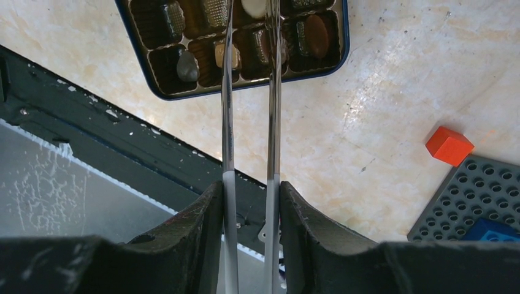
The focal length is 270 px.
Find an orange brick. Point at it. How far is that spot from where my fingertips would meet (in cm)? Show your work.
Where the fingertips would meet: at (253, 185), depth ~ 14.9 cm
Orange brick: at (448, 146), depth ~ 24.5 cm
Forward = object depth - fingertip depth = 24.5 - 14.9 = 9.6 cm
Right of the fingertips ~ 18.0 cm
Down from the fingertips ~ -2.2 cm
Total distance = sqrt(forward**2 + right**2 + down**2) = sqrt(9.6**2 + 18.0**2 + (-2.2)**2) = 20.5 cm
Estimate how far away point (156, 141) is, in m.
0.357
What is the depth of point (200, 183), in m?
0.370
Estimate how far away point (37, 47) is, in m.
0.333
